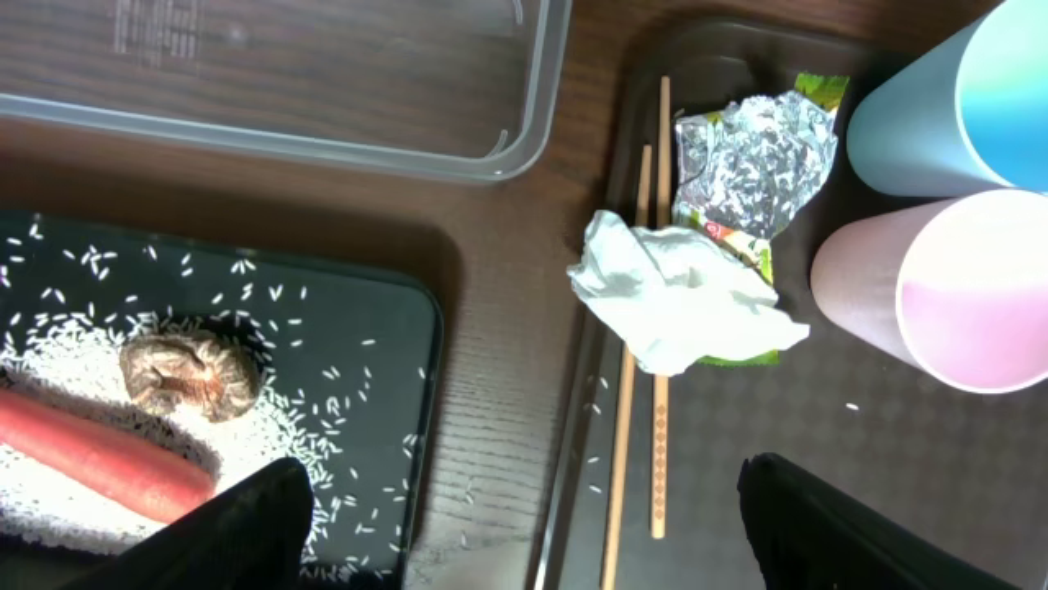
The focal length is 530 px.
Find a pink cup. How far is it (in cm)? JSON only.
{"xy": [929, 272], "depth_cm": 23.8}
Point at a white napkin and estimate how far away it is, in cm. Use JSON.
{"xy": [685, 304], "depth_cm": 24.5}
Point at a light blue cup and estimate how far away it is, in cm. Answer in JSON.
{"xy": [947, 128], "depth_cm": 19.7}
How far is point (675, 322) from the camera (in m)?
0.246
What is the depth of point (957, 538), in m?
0.291
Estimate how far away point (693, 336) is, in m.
0.248
